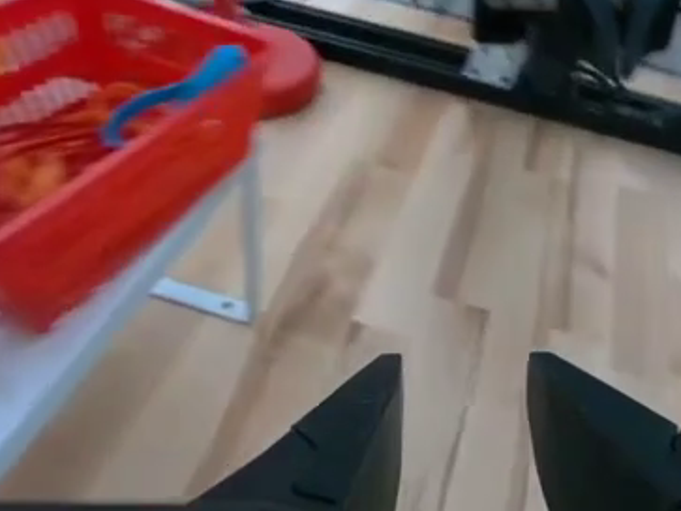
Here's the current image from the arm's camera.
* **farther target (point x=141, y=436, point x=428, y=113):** Point x=428, y=113
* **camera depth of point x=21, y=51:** 0.280 meters
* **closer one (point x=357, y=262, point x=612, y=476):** Point x=612, y=476
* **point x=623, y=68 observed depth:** 0.326 meters
